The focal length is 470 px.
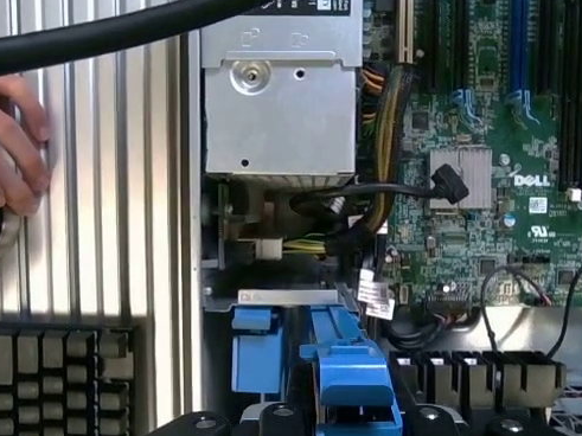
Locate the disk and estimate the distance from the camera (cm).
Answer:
(355,404), 10.9 cm

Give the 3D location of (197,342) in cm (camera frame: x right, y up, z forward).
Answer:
(-3.9, -5.2, 19.3)

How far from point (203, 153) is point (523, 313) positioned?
0.28m

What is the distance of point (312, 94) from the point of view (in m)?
0.20

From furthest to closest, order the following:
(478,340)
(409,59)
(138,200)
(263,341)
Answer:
(138,200)
(478,340)
(409,59)
(263,341)

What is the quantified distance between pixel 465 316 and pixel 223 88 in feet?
0.83

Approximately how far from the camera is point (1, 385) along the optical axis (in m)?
0.35

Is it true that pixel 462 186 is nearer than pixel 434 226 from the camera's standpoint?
Yes

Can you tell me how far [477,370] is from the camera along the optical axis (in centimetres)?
26.6

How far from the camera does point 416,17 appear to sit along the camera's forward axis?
0.34m

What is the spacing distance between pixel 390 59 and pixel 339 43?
15.8 centimetres

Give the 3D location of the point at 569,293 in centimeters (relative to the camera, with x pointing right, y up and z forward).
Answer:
(20.3, -5.5, 32.6)

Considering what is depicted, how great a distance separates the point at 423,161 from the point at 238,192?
0.16 m

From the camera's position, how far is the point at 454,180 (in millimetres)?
290

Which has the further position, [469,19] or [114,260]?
[114,260]

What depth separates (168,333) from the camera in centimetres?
36.7

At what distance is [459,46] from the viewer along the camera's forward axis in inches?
13.25

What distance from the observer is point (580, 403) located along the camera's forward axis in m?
0.30
